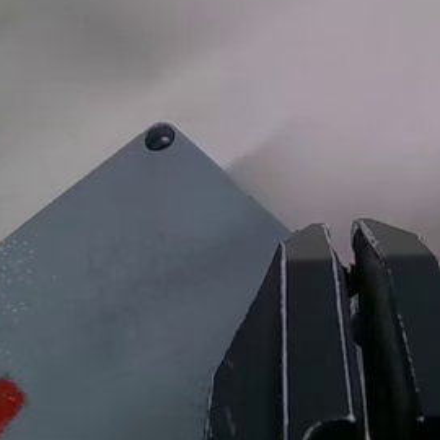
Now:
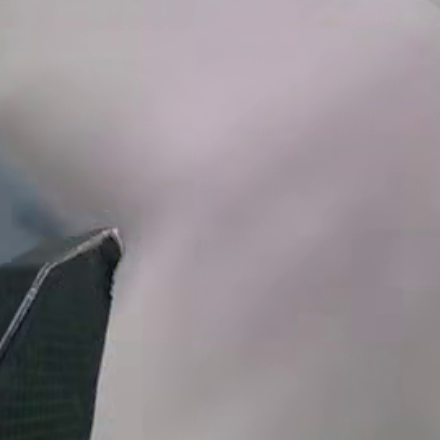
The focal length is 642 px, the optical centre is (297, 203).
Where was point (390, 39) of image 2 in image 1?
out of view
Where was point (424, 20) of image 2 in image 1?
out of view
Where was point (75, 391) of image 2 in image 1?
on the gripper
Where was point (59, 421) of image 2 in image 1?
on the gripper
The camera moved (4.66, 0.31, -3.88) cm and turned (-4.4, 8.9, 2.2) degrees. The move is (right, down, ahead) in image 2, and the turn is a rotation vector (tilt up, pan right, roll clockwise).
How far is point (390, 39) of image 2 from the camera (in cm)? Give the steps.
In image 1: out of view, so can't triangulate
Estimated depth ~ 25.0 cm
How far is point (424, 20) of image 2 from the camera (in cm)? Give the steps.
In image 1: out of view, so can't triangulate
Estimated depth ~ 25.3 cm
